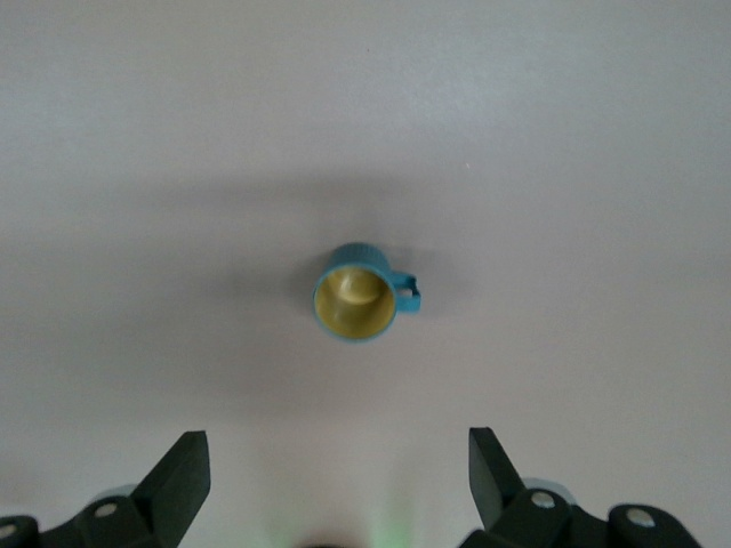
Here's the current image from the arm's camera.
- the cup axial distance ahead of gripper (inches): 14.0
